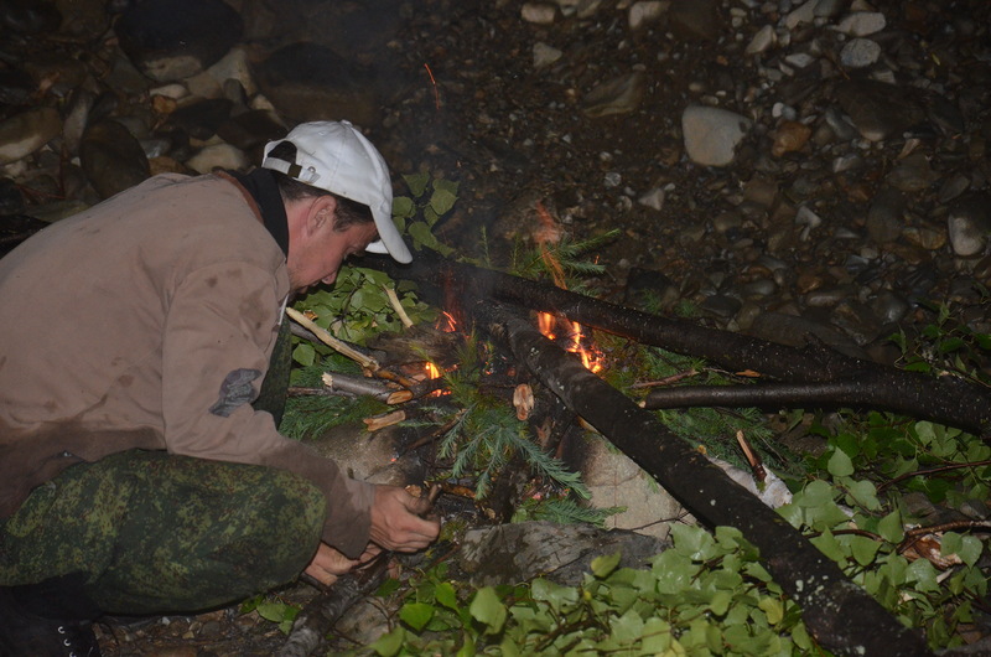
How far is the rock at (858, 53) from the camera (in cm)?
648.8
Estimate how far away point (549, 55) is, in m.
7.50
